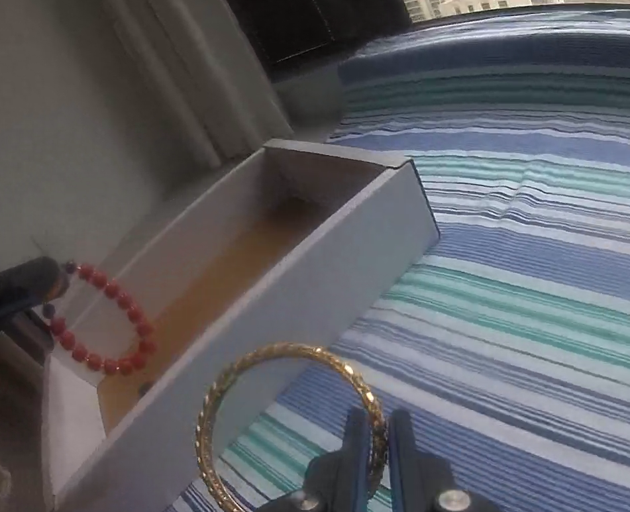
[request] So how far away from us is the surface at (189, 362) in this picture?
Options: 12.0 in | 17.9 in | 26.6 in
[reply] 12.0 in
[request] How far does the camera sit from the surface at (167, 50)?
Options: 91.9 in | 31.6 in | 18.6 in | 53.9 in
[reply] 31.6 in
[request] I want the one farther from the camera, the surface at (236, 346) or the surface at (108, 130).
Options: the surface at (108, 130) | the surface at (236, 346)
[reply] the surface at (108, 130)
[request] More than 81 in between the camera and the surface at (86, 179)?
Options: Yes | No
[reply] No
[request] am i right that the surface at (179, 30) is further from camera than the surface at (617, 115)
Options: Yes | No
[reply] Yes
[request] Next, the distance between the surface at (189, 362) and the surface at (617, 115).
Options: 23.3 in | 12.7 in | 42.7 in
[reply] 23.3 in
